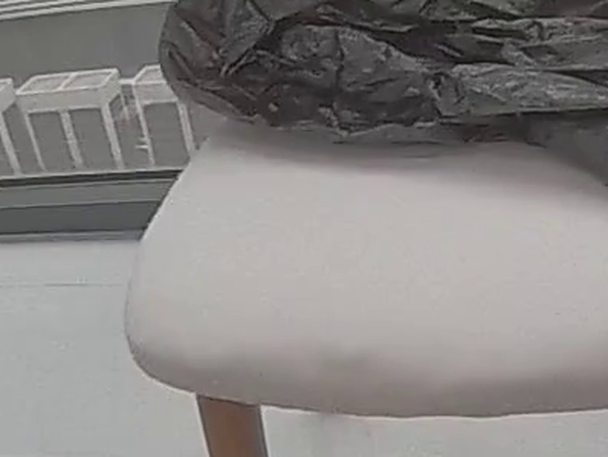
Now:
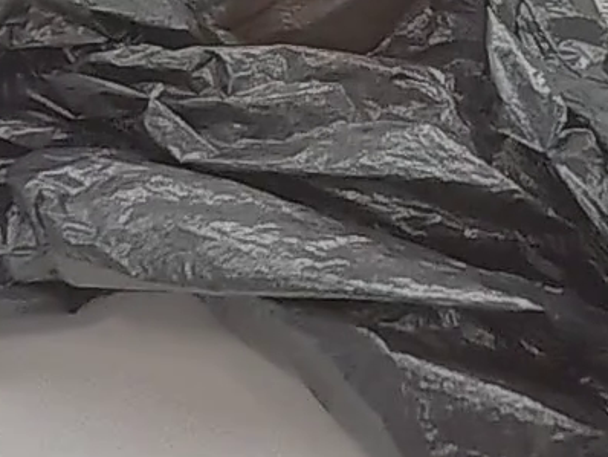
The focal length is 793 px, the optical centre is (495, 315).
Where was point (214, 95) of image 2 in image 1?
[536, 41]
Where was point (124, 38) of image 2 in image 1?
[486, 17]
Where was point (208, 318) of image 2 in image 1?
[538, 147]
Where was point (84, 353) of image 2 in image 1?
[475, 157]
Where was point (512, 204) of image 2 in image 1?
out of view
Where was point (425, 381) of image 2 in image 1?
out of view
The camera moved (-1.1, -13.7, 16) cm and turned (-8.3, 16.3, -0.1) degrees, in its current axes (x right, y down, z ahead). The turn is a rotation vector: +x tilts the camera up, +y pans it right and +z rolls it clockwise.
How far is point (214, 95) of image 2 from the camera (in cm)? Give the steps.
Match in image 1: (536, 41)
Lens distortion: too large to triangulate
Estimated depth ≈ 19.9 cm
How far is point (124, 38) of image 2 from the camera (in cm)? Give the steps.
Match in image 1: (486, 17)
Lens distortion: too large to triangulate
Estimated depth ≈ 19.8 cm
